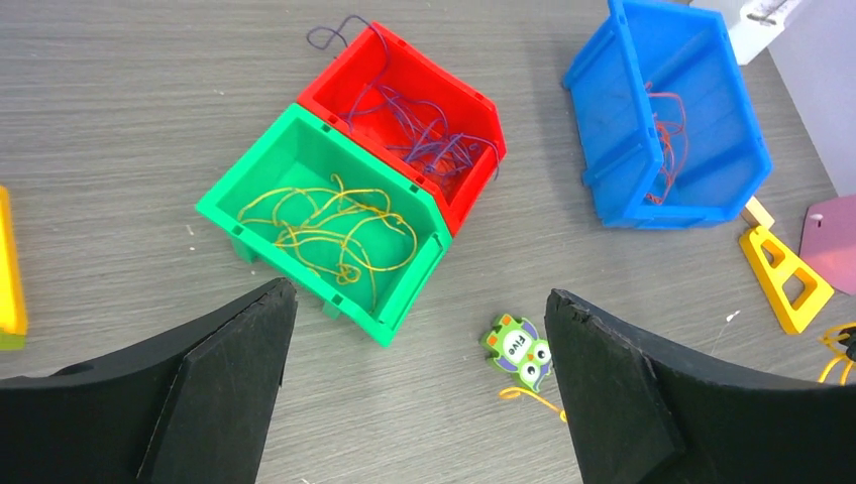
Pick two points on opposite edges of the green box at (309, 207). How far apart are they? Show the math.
Physical span ≈ 18.3 cm
Edges: (238, 160), (424, 283)
Span in pixels = √((424 - 238)² + (283 - 160)²) = 223 px
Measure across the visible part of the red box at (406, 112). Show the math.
Physical span ≈ 18.0 cm
Edges: (340, 55), (486, 181)
Span in pixels = √((486 - 340)² + (181 - 55)²) = 193 px
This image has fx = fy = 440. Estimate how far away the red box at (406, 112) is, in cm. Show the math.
Distance = focal length × physical span / span in pixels = 440 × 18.0 / 193 = 41.0 cm
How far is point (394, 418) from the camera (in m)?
0.38
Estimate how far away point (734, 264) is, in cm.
54.3
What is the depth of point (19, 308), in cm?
32.7
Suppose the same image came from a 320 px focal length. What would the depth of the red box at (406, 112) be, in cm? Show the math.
Distance = focal length × physical span / span in pixels = 320 × 18.0 / 193 = 29.8 cm
